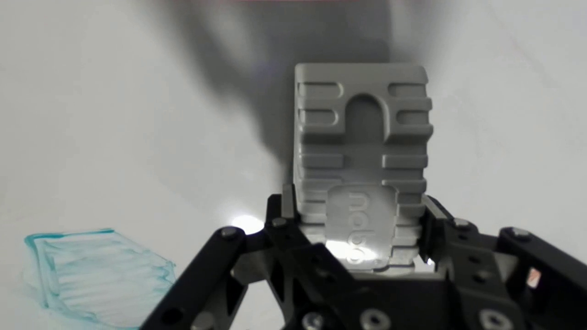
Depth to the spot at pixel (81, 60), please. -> The camera is 0.160 meters from the spot at pixel (81, 60).
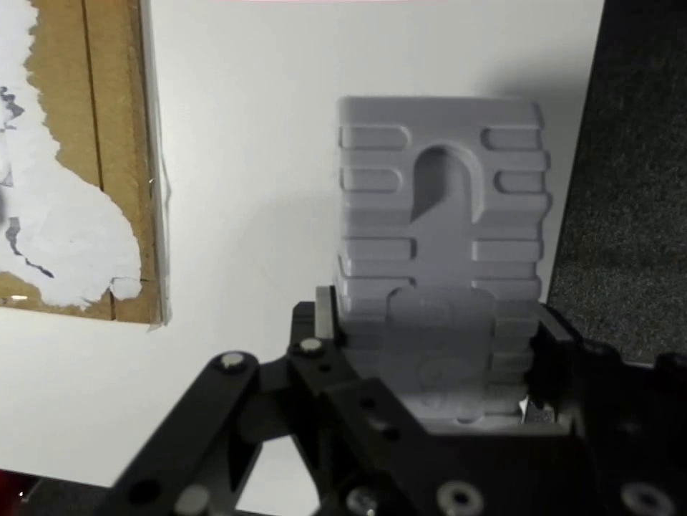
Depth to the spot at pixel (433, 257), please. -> The camera is 0.137 meters from the spot at pixel (433, 257).
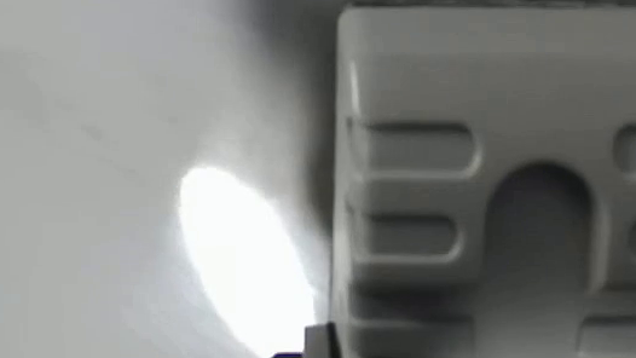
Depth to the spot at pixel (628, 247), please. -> The camera is 0.124 meters from the spot at pixel (628, 247).
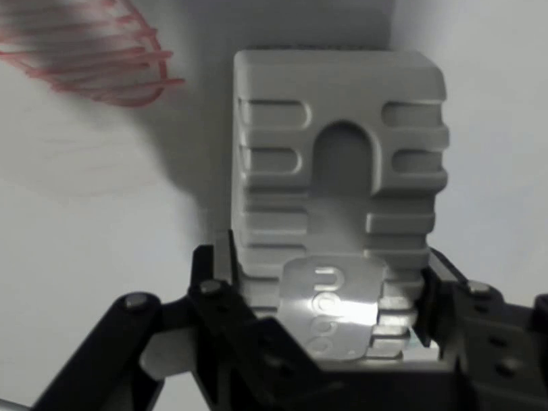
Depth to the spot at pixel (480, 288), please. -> The camera is 0.132 meters from the spot at pixel (480, 288).
